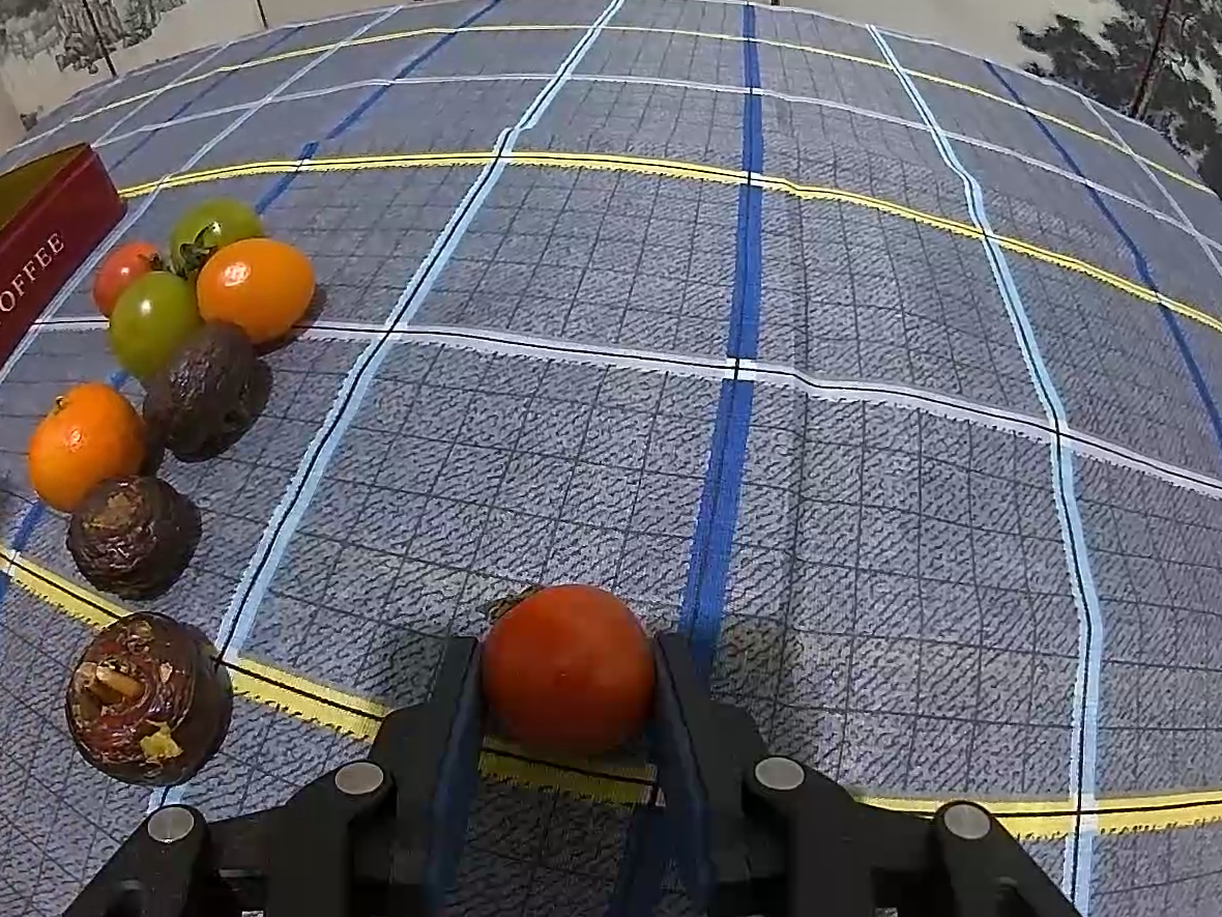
If the red tomato @ (566, 657) and the orange tomato @ (256, 283) were slid sideways until both sat on one line of sight from the camera, which would block the view of the other, the red tomato @ (566, 657) or the orange tomato @ (256, 283)?
=> the red tomato
Would shifting the tangerine @ (89, 441) a little to the left in the picture bring it closer to the red tomato @ (566, 657) there?
=> no
If this photo were flipped vertically, which side of the orange tomato @ (256, 283) would the red tomato @ (566, 657) appear on, left or right?
=> right
Which side of the photo, bottom or top, should a crop start from so that the tangerine @ (89, 441) disappears before the red tomato @ (566, 657)?
=> top
